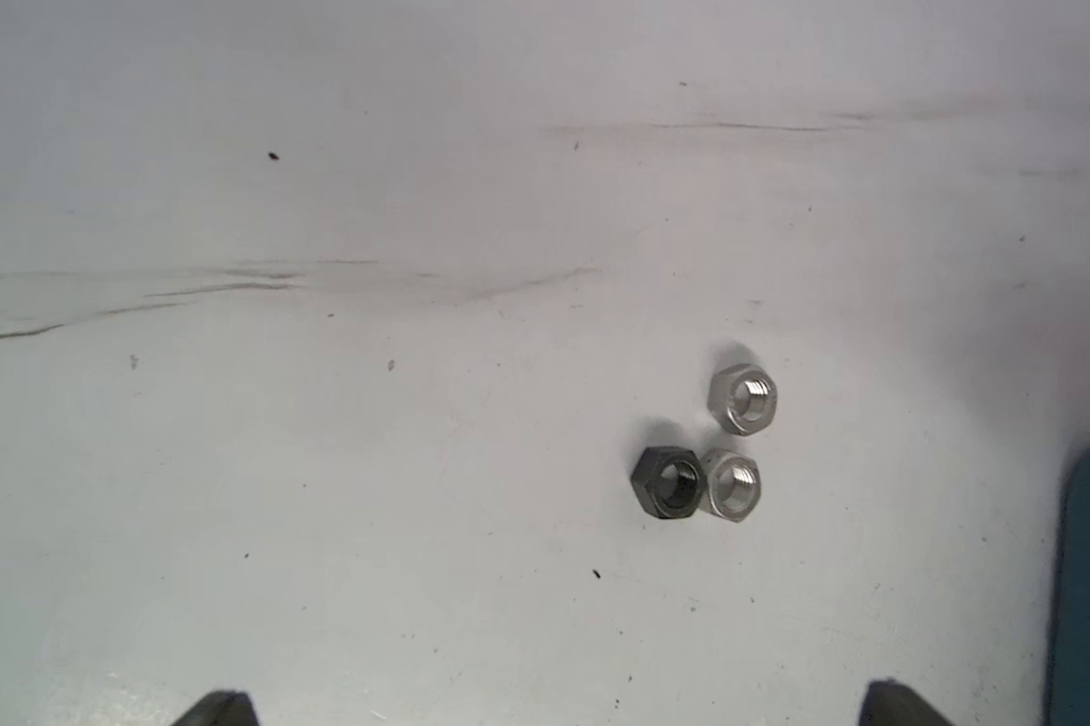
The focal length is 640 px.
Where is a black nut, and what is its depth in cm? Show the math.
Position in the image: (670, 472)
Edges: (632, 483), (706, 483)
Span in the image = 706 - 632 = 74 px
True span: about 2.8 cm
Distance = focal length * true span / span in the image = 640 * 2.8 / 74 = 24.2 cm
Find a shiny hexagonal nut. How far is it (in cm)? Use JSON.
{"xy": [733, 479], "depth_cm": 25.1}
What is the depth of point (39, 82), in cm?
17.3
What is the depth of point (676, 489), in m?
0.239
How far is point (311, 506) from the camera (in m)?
0.198
